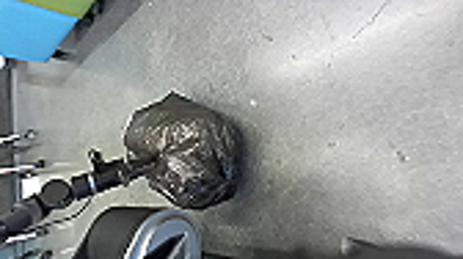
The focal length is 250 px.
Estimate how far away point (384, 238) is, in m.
0.48
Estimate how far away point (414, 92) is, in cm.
45.8
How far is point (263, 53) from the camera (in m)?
0.66
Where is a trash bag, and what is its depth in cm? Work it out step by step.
Position in the image: (180, 133)
Opposite edges: (163, 195), (206, 108)
Apparent span = sqrt((206 - 163)^2 + (195 - 108)^2) = 97 px
Physical span ≈ 23.3 cm
Distance from the camera = focal length * physical span / apparent span = 250 * 23.3 / 97 = 60.1 cm
